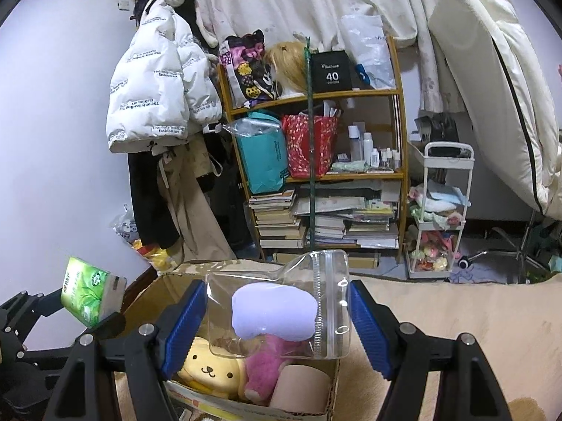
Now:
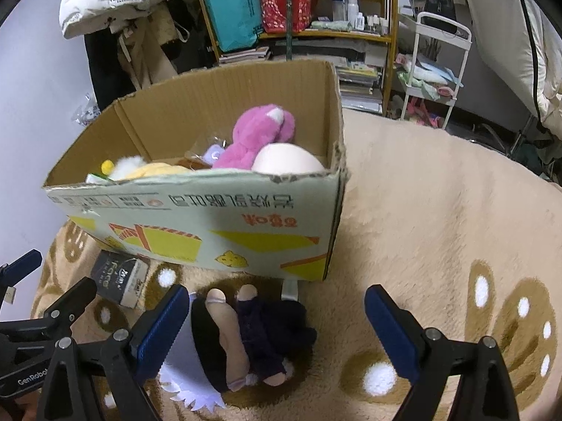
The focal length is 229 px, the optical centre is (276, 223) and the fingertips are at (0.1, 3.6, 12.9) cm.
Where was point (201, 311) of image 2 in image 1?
out of view
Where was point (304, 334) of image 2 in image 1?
out of view
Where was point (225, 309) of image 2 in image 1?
out of view
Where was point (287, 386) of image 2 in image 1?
out of view
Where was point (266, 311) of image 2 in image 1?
out of view
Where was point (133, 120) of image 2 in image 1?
[177, 288]
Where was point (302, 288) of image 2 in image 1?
out of view
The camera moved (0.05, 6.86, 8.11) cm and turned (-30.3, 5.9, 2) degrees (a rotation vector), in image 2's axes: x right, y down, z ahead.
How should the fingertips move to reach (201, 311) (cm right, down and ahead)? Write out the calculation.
Same point in image 1: out of view, so can't triangulate
Depth by eye ≈ 12.9 cm
Right of the camera ≈ -4.7 cm
Down from the camera ≈ 5.5 cm
Offset = (right, down, depth) - fingertips = (-4.7, 5.5, 12.9) - (0.1, 3.6, 12.9) = (-4.8, 1.9, 0.0) cm
Between the fingers? maybe
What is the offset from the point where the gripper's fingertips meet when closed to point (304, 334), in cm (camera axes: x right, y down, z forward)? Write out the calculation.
Same point in image 1: out of view, so can't triangulate
Depth by eye ≈ 13.5 cm
Right of the camera ≈ 1.8 cm
Down from the camera ≈ 7.2 cm
Offset = (right, down, depth) - fingertips = (1.8, 7.2, 13.5) - (0.1, 3.6, 12.9) = (1.7, 3.6, 0.6) cm
Between the fingers? no
